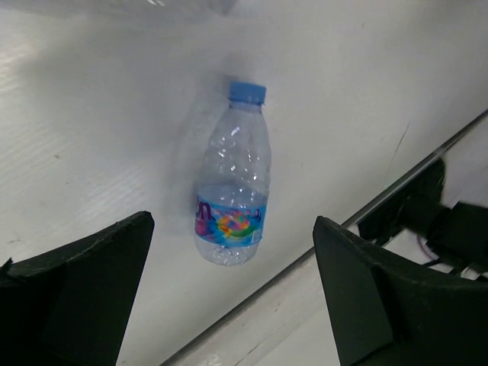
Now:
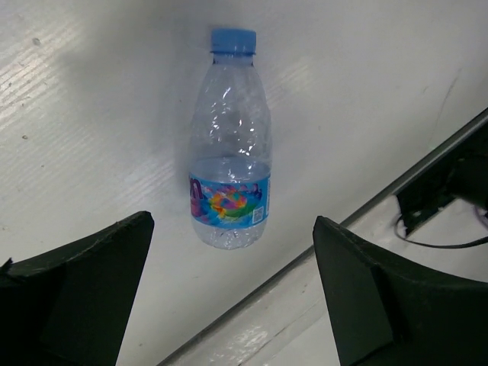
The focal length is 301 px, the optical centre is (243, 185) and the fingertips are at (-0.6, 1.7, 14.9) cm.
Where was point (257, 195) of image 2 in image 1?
[257, 219]
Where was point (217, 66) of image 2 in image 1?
[232, 110]
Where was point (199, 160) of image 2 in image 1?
[206, 186]
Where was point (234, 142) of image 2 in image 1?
[240, 172]
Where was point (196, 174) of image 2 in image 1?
[205, 198]
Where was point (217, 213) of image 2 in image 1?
[223, 233]
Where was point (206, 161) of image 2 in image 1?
[213, 187]
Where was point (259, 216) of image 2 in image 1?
[257, 237]
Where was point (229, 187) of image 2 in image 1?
[236, 211]
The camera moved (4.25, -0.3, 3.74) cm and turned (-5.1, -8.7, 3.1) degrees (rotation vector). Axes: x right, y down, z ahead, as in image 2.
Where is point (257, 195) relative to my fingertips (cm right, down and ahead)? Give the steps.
In image 1: (257, 219)
Lens distortion: small
With the camera's turn undone = (257, 219) rotated by (5.1, 8.7, -3.1) degrees = (304, 190)
Disparity in x = 304 - 257 = 47 px
Pixels from centre = 304 - 243 = 61 px
Depth = (focal length * move right - pixels from centre * move ahead) / disparity = (301 * 4.25 - 61 * 3.74) / 47 = (1279.25 - 228.14) / 47 = 1051.11 / 47 = 22.4 cm
Right of the camera = (x - centre x) * depth / focal length = (257 - 243) * 22.4 / 301 = 1.0 cm
Down from the camera = (y - centre y) * depth / focal length = (195 - 185) * 22.4 / 301 = 0.7 cm
Offset = (right, down, depth) - fingertips = (1.0, 0.7, 22.4) - (-0.6, 1.7, 14.9) = (1.6, -1.0, 7.5) cm
Is that point where the fingertips would close? no
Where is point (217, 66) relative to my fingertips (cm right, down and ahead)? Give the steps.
In image 1: (232, 110)
Lens distortion: small
With the camera's turn undone = (232, 110) rotated by (5.1, 8.7, -3.1) degrees = (273, 80)
Disparity in x = 273 - 217 = 56 px
Pixels from centre = 273 - 243 = 30 px
Depth = (focal length * move right - pixels from centre * move ahead) / disparity = (301 * 4.25 - 30 * 3.74) / 56 = (1279.25 - 112.2) / 56 = 1167.05 / 56 = 20.8 cm
Right of the camera = (x - centre x) * depth / focal length = (217 - 243) * 20.8 / 301 = -1.8 cm
Down from the camera = (y - centre y) * depth / focal length = (66 - 185) * 20.8 / 301 = -8.2 cm
Offset = (right, down, depth) - fingertips = (-1.8, -8.2, 20.8) - (-0.6, 1.7, 14.9) = (-1.2, -9.9, 5.9) cm
Is that point where the fingertips would close? no
